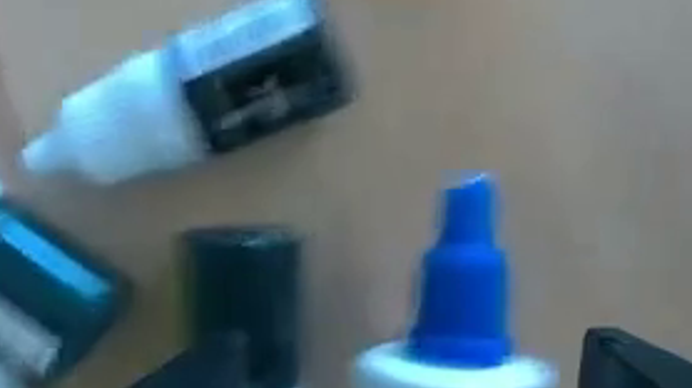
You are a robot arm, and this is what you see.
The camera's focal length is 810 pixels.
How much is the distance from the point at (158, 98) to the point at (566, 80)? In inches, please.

2.5 in

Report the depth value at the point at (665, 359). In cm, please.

9.4 cm

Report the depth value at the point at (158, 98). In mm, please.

111 mm

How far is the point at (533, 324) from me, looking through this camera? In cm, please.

13.0 cm

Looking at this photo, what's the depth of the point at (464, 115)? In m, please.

0.130 m

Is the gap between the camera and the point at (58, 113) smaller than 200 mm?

yes

